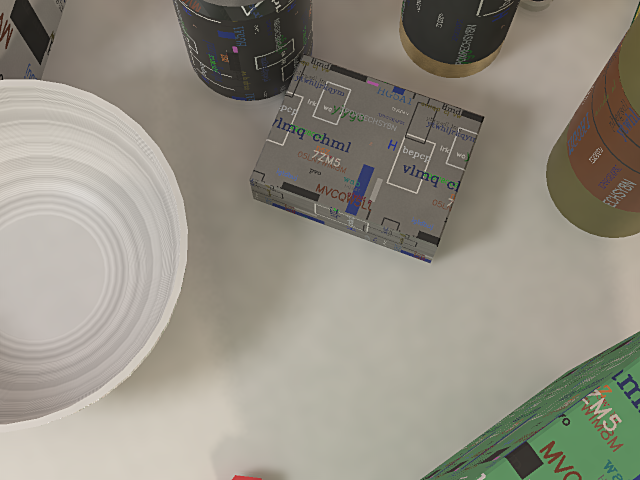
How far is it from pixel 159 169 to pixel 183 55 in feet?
0.30

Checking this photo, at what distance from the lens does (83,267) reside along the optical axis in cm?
43.7

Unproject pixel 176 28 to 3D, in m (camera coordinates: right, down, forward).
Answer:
(-0.072, -0.106, 0.475)

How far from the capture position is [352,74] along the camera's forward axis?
43.6 cm

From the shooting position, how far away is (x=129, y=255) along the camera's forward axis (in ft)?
1.43

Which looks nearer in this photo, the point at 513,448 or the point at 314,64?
the point at 513,448

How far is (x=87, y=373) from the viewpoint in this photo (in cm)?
41.0

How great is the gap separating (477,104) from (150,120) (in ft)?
0.52

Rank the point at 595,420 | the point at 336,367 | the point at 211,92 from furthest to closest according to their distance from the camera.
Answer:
the point at 211,92, the point at 336,367, the point at 595,420

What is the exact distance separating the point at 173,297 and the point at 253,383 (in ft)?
0.22

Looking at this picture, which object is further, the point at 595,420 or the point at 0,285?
the point at 0,285

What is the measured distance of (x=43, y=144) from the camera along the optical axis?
0.43 m

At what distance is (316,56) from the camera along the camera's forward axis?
1.544 ft

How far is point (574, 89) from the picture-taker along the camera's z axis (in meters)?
0.47

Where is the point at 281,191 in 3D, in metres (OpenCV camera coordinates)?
(-0.017, -0.022, 0.422)

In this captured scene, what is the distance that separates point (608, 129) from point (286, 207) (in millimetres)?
151

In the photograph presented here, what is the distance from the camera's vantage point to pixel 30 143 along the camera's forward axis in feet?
1.43

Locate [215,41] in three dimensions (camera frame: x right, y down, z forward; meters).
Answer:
(-0.044, -0.084, 0.403)

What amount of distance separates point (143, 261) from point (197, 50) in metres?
0.10

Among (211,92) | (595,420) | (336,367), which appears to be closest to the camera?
(595,420)

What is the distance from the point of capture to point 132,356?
39.8 centimetres

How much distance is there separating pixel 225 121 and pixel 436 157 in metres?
0.11
